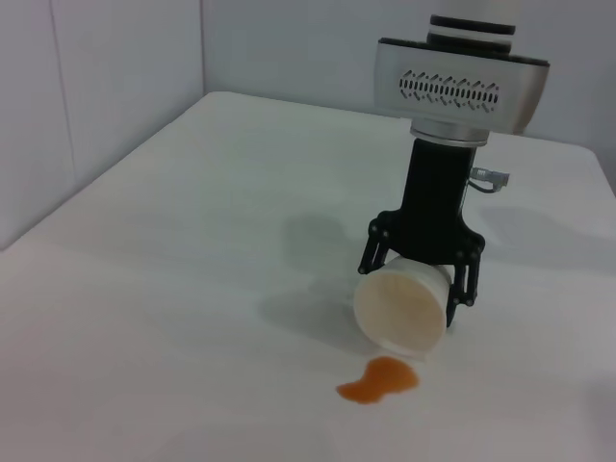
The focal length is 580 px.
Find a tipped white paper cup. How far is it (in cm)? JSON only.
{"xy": [403, 308], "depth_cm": 43.3}
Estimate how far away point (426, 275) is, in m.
0.427
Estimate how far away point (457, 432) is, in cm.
39.3
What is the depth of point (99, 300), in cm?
47.3
